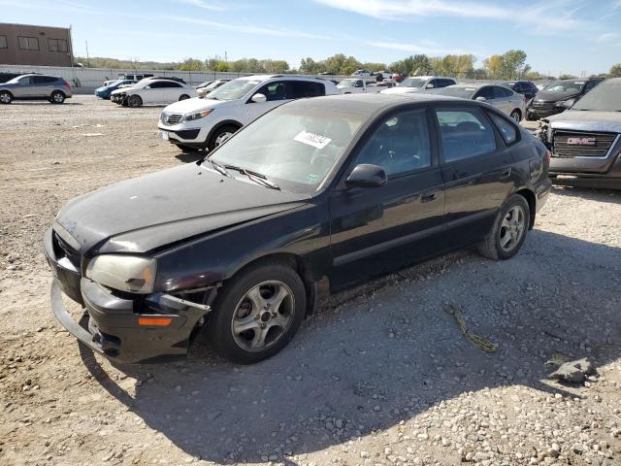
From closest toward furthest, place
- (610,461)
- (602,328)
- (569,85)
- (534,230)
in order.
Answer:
1. (610,461)
2. (602,328)
3. (534,230)
4. (569,85)

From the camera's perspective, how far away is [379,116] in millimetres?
3812

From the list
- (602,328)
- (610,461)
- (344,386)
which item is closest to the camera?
(610,461)

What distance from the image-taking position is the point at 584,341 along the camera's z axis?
3.69 m

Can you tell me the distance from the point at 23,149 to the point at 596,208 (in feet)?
38.4

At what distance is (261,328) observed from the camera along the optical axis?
3.19 m

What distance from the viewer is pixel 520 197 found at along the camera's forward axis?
16.4 feet

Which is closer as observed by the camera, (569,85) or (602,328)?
(602,328)

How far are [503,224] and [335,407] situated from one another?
2922 mm

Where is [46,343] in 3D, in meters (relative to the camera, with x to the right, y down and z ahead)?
(-1.87, 0.78, 3.44)

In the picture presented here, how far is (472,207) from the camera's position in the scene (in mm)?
4438

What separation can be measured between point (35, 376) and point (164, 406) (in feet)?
2.99

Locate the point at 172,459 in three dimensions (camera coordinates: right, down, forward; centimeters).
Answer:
(-70, 115, 248)

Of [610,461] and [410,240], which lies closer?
[610,461]

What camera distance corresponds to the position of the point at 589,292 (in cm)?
444

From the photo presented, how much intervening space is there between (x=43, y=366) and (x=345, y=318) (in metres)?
2.15

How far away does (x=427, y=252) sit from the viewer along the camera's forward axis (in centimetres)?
417

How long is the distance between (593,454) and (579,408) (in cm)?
39

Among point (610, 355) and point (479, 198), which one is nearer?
point (610, 355)

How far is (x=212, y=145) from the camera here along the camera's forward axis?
10445 mm

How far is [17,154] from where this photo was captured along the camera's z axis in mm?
10664

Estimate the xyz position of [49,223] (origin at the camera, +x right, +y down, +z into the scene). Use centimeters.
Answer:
(-316, -11, 591)

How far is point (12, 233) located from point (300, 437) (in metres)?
4.55
